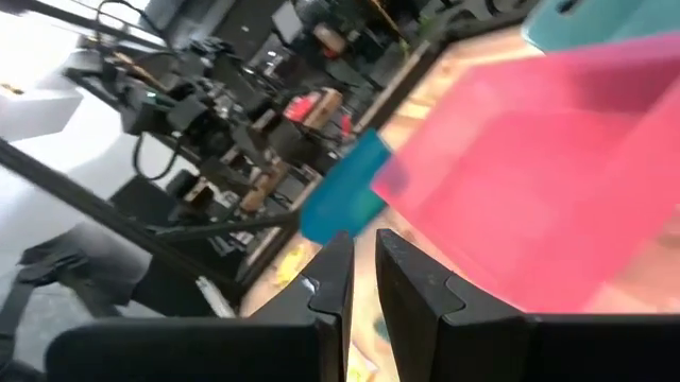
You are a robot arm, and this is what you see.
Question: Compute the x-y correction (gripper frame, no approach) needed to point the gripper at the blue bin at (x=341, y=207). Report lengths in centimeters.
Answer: Left 0.7 cm / down 14.5 cm

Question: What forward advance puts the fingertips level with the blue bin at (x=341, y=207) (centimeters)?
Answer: About 36.7 cm

